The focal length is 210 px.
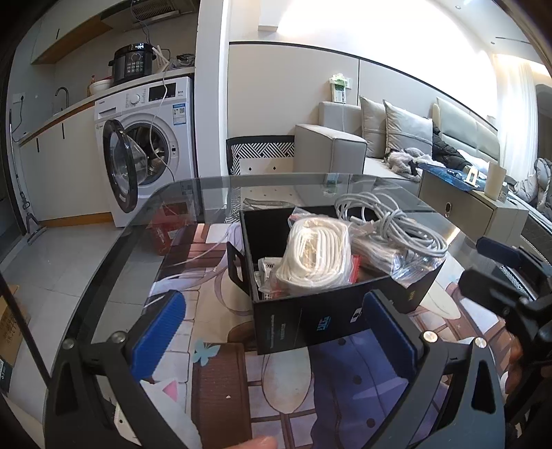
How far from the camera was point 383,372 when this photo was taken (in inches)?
5.21

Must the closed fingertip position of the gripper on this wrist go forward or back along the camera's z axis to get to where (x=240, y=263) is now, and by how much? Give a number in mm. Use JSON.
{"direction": "forward", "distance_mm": 47}

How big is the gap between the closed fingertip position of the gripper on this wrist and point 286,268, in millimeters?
23

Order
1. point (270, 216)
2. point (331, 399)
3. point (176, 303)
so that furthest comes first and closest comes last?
point (270, 216) > point (331, 399) > point (176, 303)

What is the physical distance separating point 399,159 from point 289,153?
2.826 ft

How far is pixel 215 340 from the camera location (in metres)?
0.164

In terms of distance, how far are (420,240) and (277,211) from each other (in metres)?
0.142

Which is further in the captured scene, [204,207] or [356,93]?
[356,93]

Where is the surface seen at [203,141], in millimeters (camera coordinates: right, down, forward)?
(-371, -458, 997)

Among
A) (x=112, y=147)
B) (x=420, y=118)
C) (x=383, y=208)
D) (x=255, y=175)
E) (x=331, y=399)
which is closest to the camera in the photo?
(x=331, y=399)

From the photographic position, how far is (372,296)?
10.0 cm

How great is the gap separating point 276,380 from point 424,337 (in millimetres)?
120

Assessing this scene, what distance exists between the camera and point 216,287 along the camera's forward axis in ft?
0.723

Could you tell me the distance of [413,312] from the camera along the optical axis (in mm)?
184

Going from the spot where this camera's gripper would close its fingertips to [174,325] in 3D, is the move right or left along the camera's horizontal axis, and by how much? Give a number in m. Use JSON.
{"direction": "left", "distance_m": 0.049}

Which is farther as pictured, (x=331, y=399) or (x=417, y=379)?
(x=331, y=399)

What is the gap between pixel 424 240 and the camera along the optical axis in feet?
0.475

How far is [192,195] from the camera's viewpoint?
0.453 m

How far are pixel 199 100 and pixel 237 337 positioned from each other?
108.3 centimetres

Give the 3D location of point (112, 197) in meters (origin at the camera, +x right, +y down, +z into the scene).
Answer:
(-1.010, -0.203, 1.026)

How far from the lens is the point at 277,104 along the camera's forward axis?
55.01 inches

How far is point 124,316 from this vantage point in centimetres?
17.1

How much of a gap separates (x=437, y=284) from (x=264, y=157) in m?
1.546

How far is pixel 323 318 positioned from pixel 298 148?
145.6 centimetres

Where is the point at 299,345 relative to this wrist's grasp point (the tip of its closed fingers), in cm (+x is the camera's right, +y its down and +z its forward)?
(2.1, 6.2, 2.7)

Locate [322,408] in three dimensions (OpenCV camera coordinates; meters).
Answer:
(0.035, 0.132, 0.112)

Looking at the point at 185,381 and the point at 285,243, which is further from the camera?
the point at 285,243
